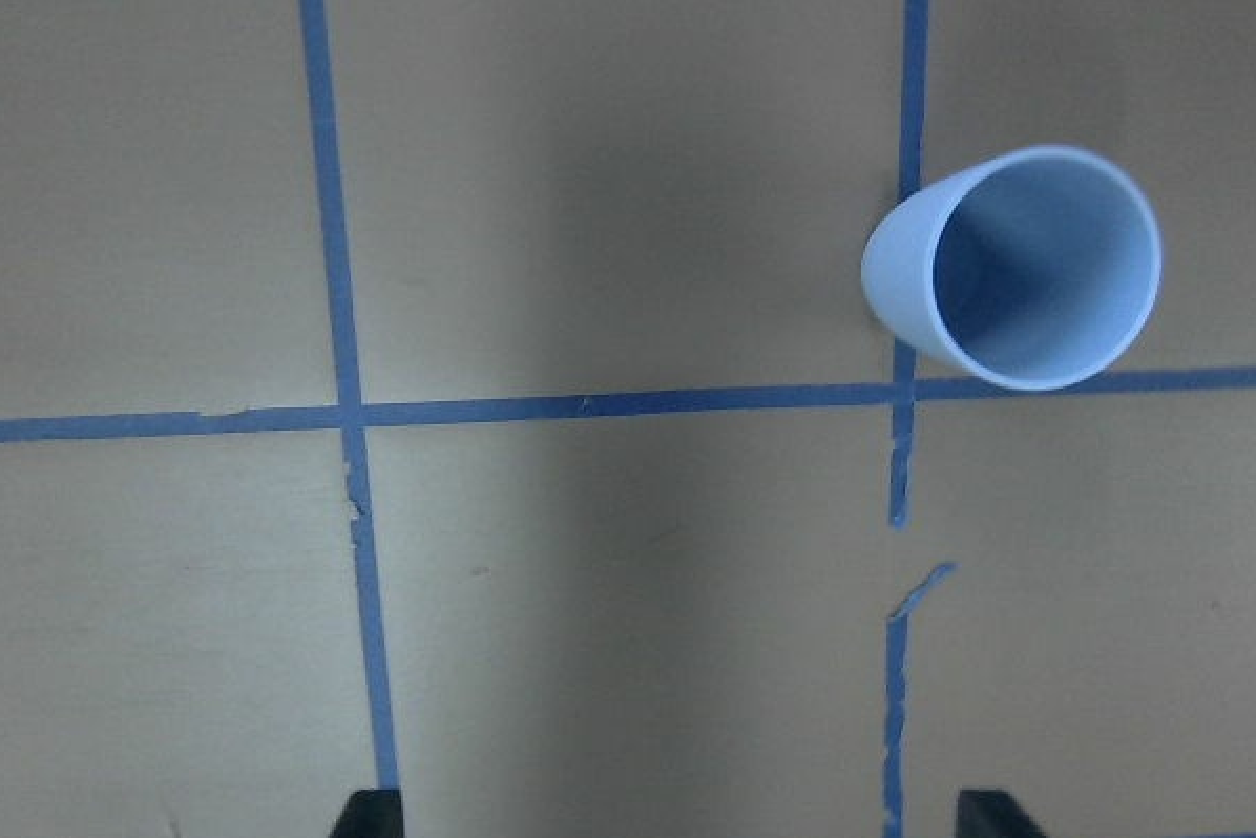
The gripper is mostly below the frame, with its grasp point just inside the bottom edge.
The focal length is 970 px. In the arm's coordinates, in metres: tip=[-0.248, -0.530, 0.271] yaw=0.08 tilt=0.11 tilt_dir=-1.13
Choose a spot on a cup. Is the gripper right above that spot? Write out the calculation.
Cup: pixel (1015, 271)
Where the gripper would land: (601, 472)
Offset right in the image ~ 0.166 m
Offset up in the image ~ 0.085 m
Image right, in the arm's axes = (cos(yaw), sin(yaw)) = (cos(0.08), sin(0.08)) = (0.997, 0.080)
Image up, in the arm's axes = (-sin(yaw), cos(yaw)) = (-0.080, 0.997)
Move = offset right * image right + offset up * image up = 0.166 * (0.997, 0.080) + 0.085 * (-0.080, 0.997) = (0.159, 0.098) m
Target = tip + move = (-0.248, -0.530) + (0.159, 0.098) = (-0.089, -0.432) m
Distance to move = sqrt(0.159**2 + 0.098**2) = 0.187 m
Lined up (within 0.02 m)? 0.187 >= 0.02, so no
